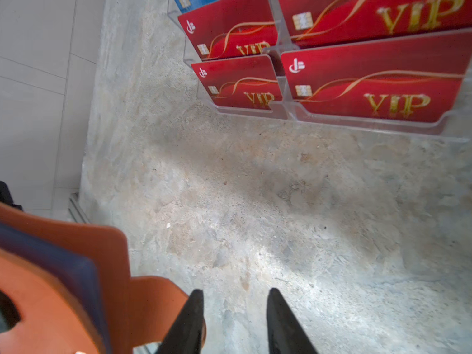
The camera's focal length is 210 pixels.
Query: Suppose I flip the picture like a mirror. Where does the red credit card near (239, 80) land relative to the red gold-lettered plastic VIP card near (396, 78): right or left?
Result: right
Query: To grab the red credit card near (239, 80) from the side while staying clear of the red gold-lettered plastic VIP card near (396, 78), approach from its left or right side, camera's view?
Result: left
